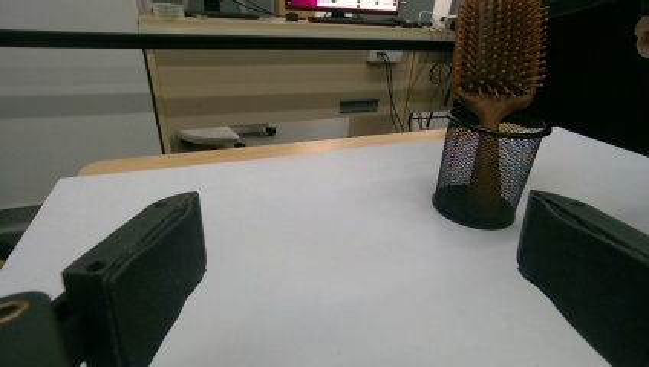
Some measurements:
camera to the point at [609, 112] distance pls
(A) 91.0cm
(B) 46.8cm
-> (A)
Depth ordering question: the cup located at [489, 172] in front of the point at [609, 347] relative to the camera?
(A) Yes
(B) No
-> (B)
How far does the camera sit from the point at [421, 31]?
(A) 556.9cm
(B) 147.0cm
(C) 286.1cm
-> (B)
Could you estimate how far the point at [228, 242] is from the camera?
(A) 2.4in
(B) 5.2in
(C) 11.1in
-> (C)
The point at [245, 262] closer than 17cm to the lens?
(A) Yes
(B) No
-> (B)
